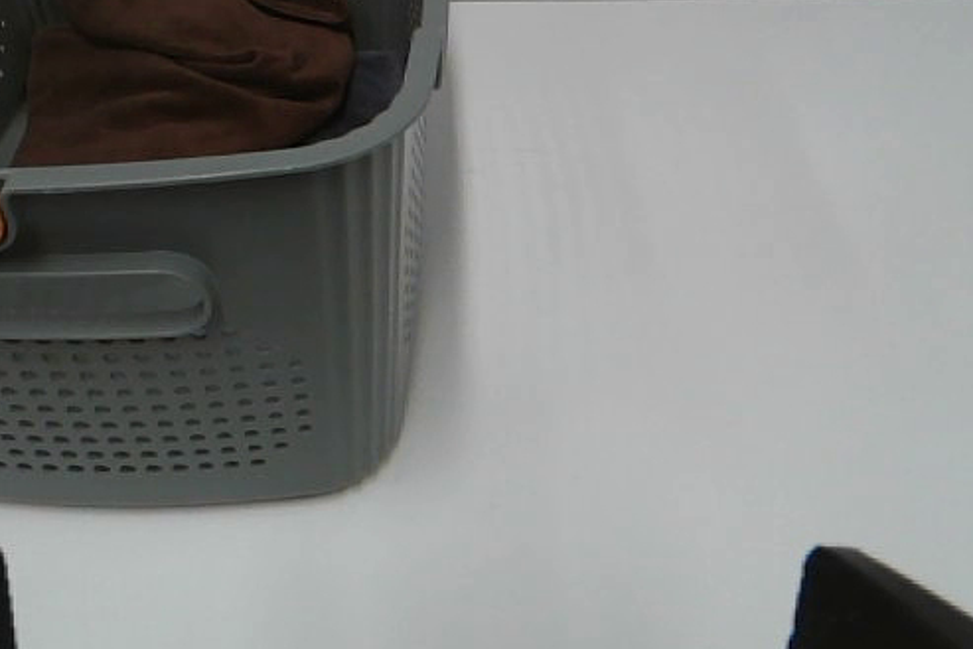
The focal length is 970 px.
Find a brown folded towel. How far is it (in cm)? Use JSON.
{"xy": [186, 66], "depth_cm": 49.3}
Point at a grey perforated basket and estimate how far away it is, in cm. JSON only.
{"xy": [135, 381], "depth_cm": 31.6}
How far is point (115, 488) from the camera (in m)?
0.371
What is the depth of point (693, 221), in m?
0.483
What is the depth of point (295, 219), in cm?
25.9
